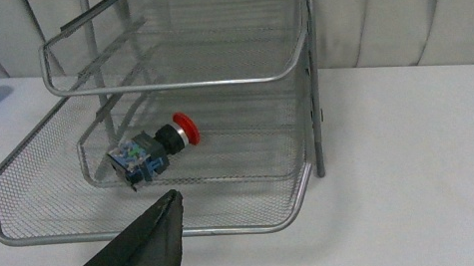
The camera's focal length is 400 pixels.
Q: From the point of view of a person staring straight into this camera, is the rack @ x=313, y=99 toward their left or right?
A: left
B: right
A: A
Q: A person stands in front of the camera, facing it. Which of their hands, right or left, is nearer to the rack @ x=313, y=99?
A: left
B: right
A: A
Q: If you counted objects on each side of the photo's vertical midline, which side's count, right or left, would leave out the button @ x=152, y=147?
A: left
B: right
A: B
